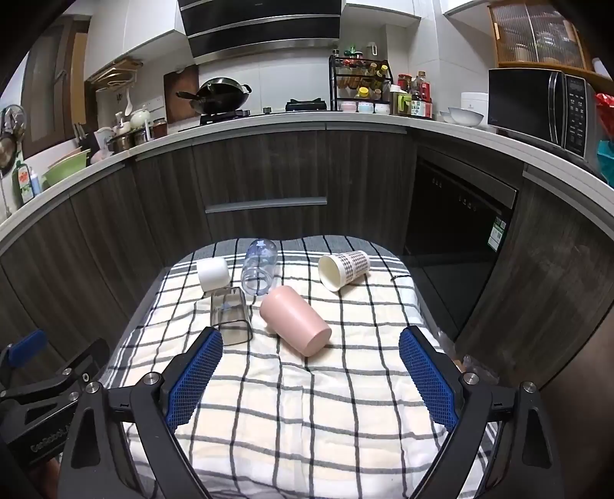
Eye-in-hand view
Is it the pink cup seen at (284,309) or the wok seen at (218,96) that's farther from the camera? the wok
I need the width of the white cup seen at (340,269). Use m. 0.060 m
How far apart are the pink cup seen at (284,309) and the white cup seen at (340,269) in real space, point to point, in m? 0.138 m
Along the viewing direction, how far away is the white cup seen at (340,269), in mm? 439 mm
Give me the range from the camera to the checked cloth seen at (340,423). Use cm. 25.9 cm
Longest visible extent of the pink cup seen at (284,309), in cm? 11.9 cm
